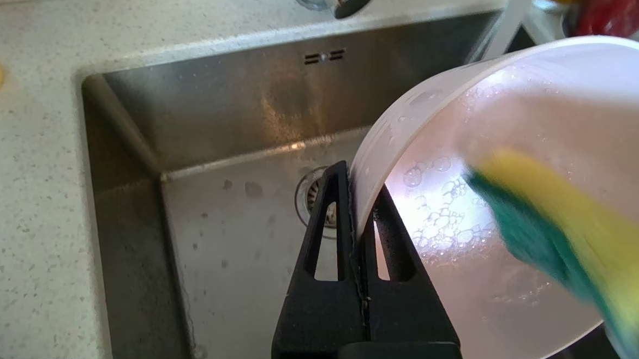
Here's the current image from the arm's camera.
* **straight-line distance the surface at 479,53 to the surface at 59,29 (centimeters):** 52.1
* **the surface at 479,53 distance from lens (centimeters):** 52.0
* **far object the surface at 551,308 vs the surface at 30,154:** surface at 30,154
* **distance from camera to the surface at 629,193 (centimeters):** 15.4
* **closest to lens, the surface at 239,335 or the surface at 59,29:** surface at 59,29
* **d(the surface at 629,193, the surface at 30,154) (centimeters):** 39.2
